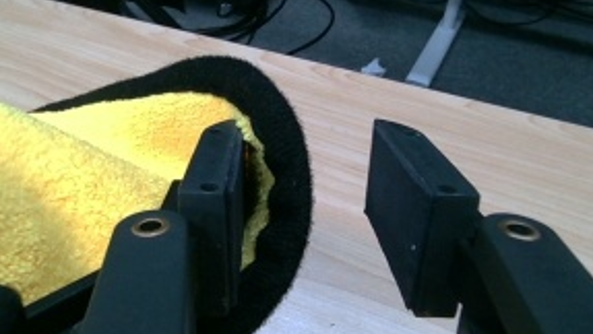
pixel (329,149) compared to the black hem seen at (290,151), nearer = The black hem seen at (290,151)
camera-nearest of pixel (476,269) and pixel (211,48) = Pixel (476,269)
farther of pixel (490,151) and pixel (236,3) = Pixel (236,3)
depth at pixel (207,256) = 74 millimetres
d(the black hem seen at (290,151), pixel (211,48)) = 315 millimetres
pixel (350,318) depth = 229 millimetres
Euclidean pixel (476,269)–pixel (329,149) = 237 millimetres
